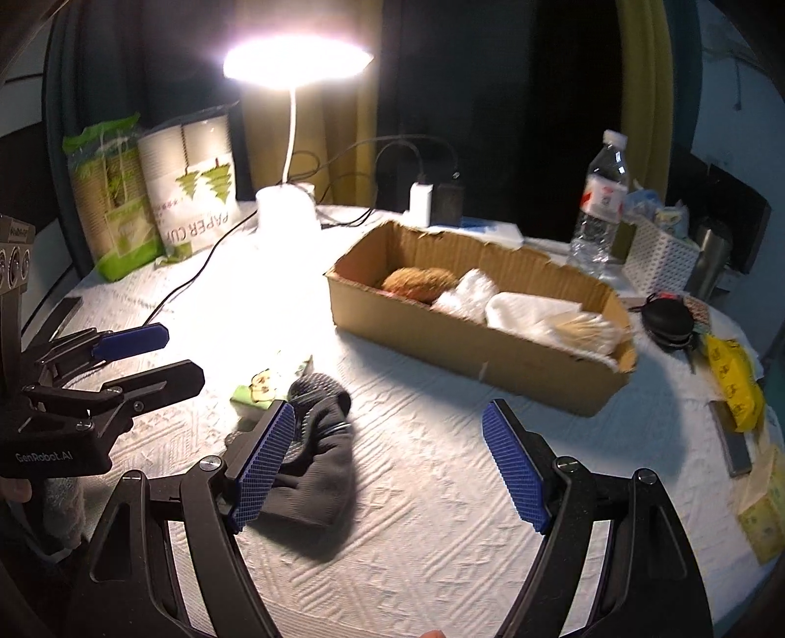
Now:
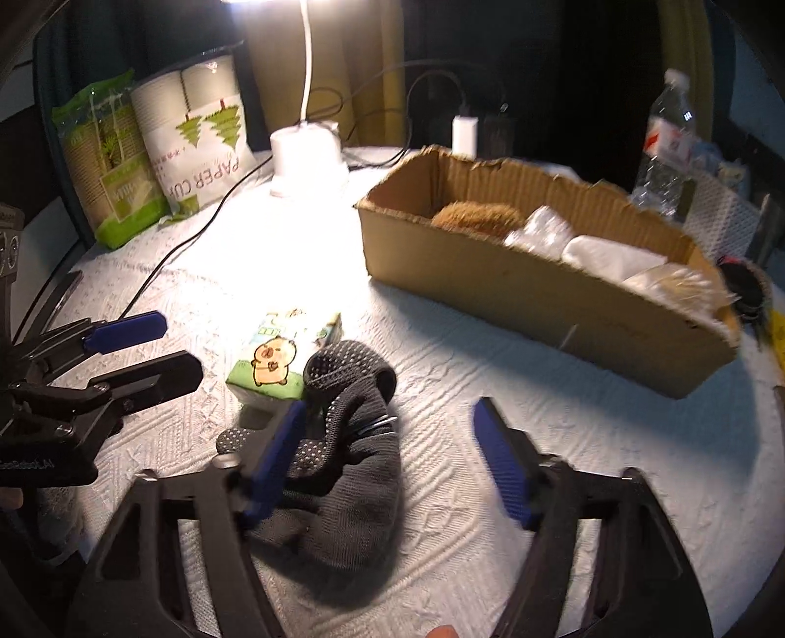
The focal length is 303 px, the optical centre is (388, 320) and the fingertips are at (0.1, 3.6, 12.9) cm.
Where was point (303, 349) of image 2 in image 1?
[286, 379]
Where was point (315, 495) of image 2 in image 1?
[294, 476]
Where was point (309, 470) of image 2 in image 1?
[291, 458]
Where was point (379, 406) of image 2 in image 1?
[339, 416]
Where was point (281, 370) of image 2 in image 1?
[271, 392]
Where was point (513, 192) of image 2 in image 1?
[453, 256]
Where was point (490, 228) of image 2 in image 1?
[427, 290]
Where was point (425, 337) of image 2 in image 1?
[374, 373]
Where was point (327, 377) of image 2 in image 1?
[304, 397]
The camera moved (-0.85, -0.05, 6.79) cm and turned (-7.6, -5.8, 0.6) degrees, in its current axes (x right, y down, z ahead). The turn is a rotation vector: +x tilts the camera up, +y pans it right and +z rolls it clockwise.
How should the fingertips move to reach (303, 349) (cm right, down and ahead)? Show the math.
Same point in image 1: (286, 379)
Lens distortion: too large to triangulate
Depth ≈ 15.0 cm
Right of the camera ≈ -4.4 cm
Down from the camera ≈ 1.5 cm
From the fingertips = (right, down, depth) - fingertips = (-4.4, 1.5, 15.0) - (0.1, 3.6, 12.9) = (-4.5, -2.1, 2.1) cm
Between the fingers? no
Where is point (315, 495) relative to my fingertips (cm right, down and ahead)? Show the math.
Same point in image 1: (294, 476)
Lens distortion: large, but it has little effect on this depth
Without the rotation = (294, 476) rotated by (7.6, 5.8, -0.6) degrees = (332, 426)
Shift in y = 426 - 495 = -69 px
Pixels from centre = 426 - 320 = 106 px
Depth = (focal length · move down - pixels from centre · move ahead) / shift = (303 · (-0.05) - 106 · 6.79) / (-69) = (-15.15 - 719.74) / (-69) = -734.89 / (-69) = 10.7 cm
Right of the camera ≈ -3.0 cm
Down from the camera ≈ 7.2 cm
From the fingertips = (right, down, depth) - fingertips = (-3.0, 7.2, 10.7) - (0.1, 3.6, 12.9) = (-3.1, 3.6, -2.2) cm
Between the fingers? no
